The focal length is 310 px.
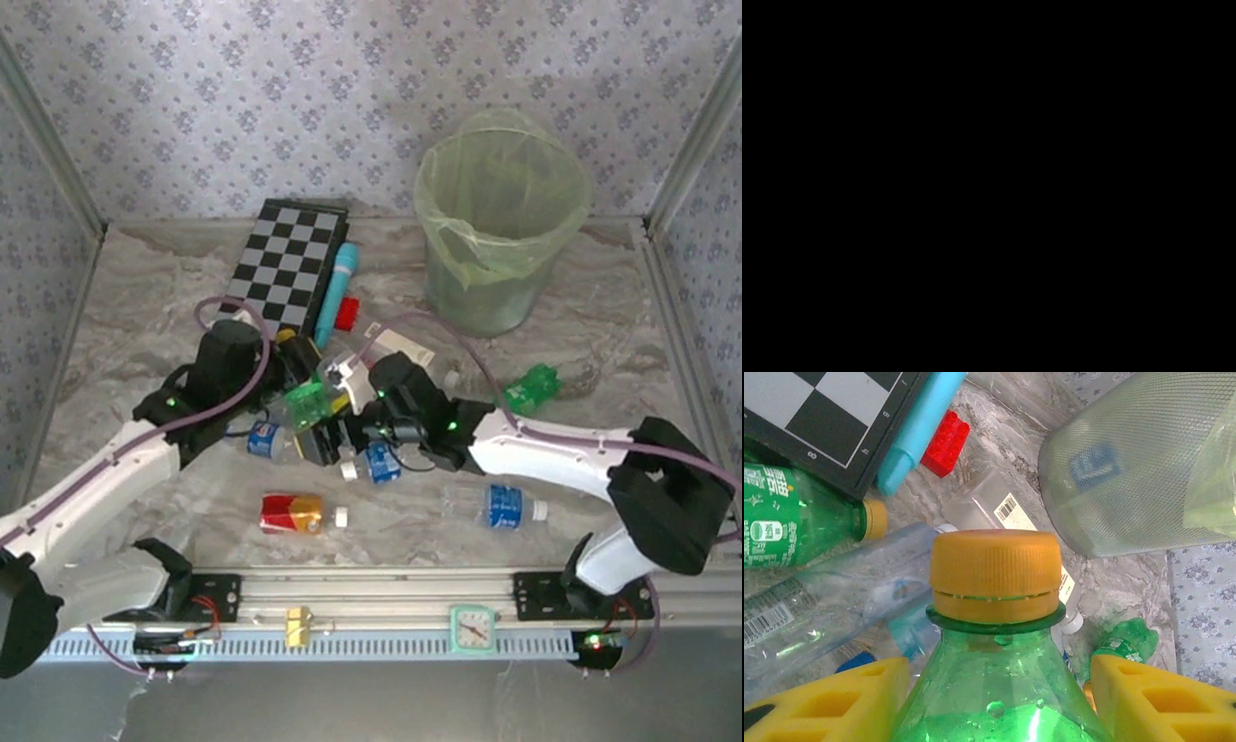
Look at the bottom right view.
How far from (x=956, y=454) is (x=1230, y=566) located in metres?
0.652

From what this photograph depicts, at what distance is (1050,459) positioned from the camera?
0.410 m

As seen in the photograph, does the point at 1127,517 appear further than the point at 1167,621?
No

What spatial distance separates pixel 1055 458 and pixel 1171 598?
1.687 feet

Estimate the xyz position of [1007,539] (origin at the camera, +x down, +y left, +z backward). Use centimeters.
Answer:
(-0.4, -0.4, -6.5)

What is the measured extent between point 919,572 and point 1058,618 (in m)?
0.166

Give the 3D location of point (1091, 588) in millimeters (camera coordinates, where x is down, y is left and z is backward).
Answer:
(48, -152, -458)

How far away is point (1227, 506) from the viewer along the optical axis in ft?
0.870

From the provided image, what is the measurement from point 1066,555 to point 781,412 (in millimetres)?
350

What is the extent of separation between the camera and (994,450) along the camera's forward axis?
375mm

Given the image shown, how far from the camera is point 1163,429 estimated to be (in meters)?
0.291

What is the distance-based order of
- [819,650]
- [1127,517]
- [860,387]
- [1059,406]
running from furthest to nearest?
1. [1059,406]
2. [1127,517]
3. [860,387]
4. [819,650]

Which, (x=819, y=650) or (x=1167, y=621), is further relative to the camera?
(x=1167, y=621)

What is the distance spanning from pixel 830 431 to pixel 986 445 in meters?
0.195

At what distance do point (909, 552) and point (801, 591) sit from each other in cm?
7.2

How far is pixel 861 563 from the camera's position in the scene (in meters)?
0.202

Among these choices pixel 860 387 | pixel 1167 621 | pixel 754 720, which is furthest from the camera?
pixel 1167 621

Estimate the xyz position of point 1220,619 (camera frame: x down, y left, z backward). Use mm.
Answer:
(131, -483, -629)

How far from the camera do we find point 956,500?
297 millimetres

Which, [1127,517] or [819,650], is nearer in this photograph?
[819,650]

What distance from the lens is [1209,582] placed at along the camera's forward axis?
0.663m

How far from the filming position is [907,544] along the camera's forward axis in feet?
0.736

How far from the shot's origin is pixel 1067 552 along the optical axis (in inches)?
17.15
